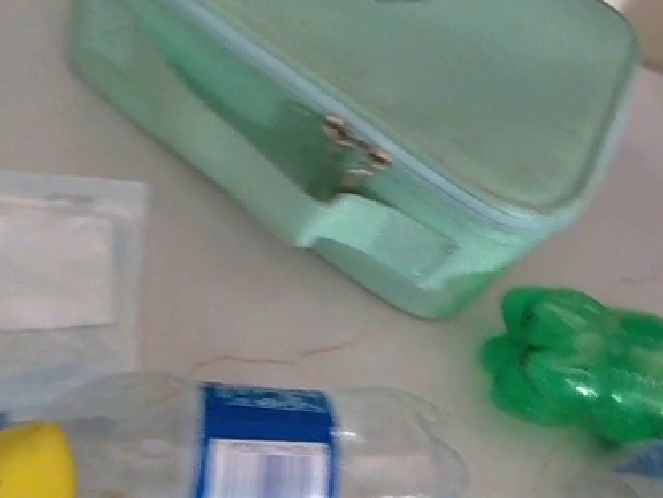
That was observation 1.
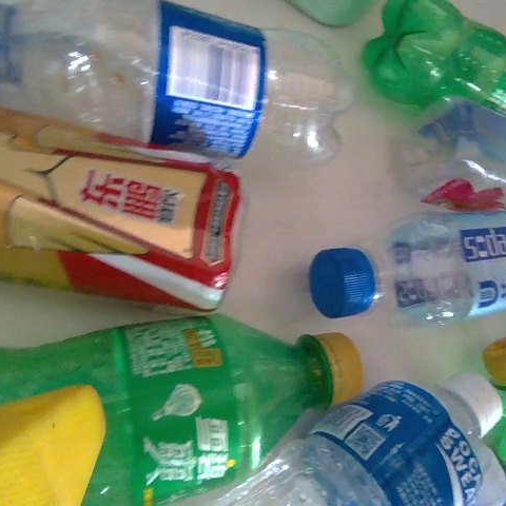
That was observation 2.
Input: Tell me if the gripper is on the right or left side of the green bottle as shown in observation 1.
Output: Left
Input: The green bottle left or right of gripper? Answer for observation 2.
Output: Right
